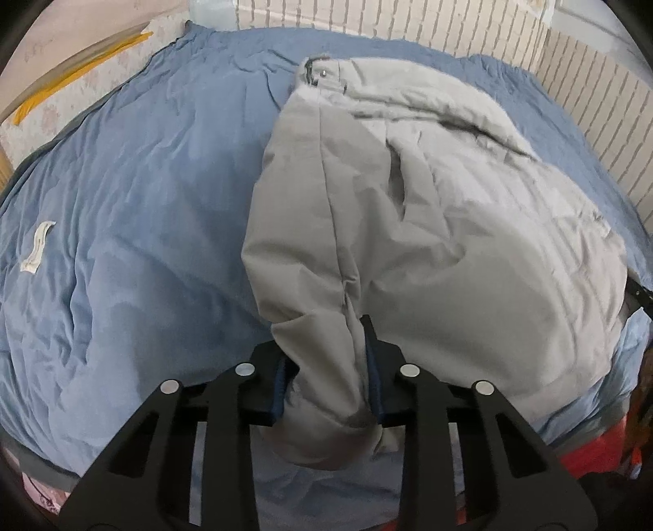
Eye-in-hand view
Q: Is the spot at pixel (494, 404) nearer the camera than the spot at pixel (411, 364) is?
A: yes
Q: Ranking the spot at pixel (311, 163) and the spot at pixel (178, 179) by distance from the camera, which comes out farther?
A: the spot at pixel (178, 179)
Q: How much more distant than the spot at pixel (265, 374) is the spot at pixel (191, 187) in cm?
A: approx. 18.5 centimetres
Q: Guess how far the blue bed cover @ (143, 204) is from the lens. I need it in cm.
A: approx. 24.0 centimetres
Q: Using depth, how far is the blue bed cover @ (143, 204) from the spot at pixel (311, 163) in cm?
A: approx. 23.4 centimetres
